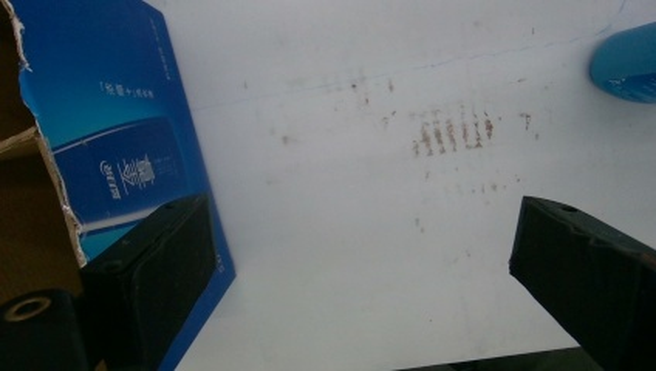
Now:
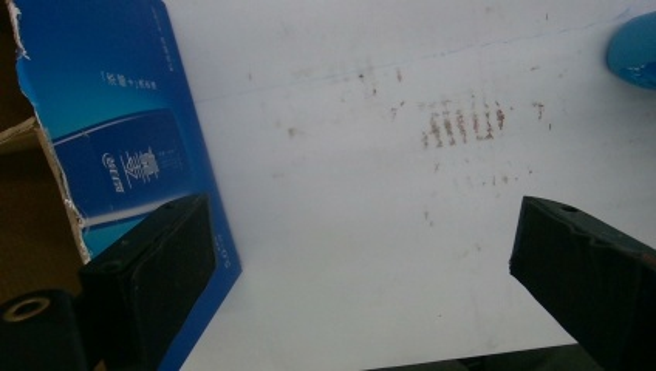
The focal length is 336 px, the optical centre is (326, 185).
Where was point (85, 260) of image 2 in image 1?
[82, 264]
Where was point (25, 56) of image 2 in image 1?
[27, 68]
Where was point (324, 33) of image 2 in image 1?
[317, 44]
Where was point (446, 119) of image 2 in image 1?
[436, 129]
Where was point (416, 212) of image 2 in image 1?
[408, 219]
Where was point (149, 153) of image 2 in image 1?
[145, 161]
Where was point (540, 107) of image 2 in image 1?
[527, 117]
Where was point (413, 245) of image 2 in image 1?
[405, 251]
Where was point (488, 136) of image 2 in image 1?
[477, 145]
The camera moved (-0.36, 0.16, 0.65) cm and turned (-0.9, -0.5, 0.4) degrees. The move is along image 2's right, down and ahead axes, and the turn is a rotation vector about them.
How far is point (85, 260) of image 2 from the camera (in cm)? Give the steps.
In image 1: (82, 264)
Lens distortion: small
Corrected for the turn = (82, 264) rotated by (0.9, 0.5, -0.4) degrees = (88, 260)
Shift in x = 88 − 85 = 3 px, too small to triangulate
Depth ≈ 14.8 cm
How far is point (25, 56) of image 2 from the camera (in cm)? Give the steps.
In image 1: (27, 68)
Lens distortion: small
Corrected for the turn = (27, 68) rotated by (0.9, 0.5, -0.4) degrees = (30, 65)
Shift in y = 65 − 56 = 9 px, too small to triangulate
Depth ≈ 13.6 cm
